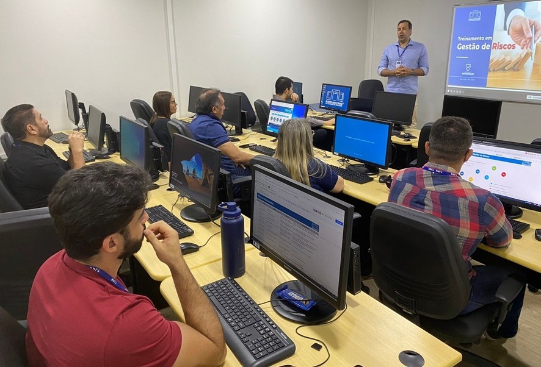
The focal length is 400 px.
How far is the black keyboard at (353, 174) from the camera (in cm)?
313.1
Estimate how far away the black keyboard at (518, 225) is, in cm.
219.3
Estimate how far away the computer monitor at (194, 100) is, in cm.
544.1
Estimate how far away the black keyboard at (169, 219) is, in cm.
223.6
